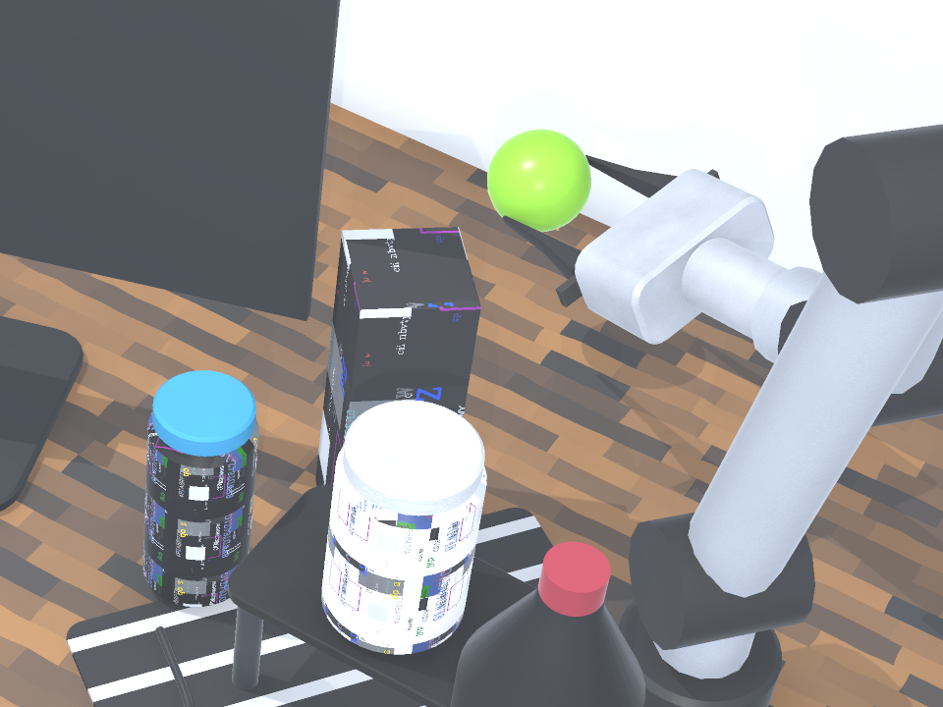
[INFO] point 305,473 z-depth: 4.8 feet.
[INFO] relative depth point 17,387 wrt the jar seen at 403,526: 1.0 feet.
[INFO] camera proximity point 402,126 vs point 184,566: Point 184,566.
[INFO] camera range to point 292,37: 4.1 feet.
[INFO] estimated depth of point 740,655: 4.4 feet.
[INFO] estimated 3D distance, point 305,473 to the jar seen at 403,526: 1.0 feet.
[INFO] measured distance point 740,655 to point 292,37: 1.4 feet.
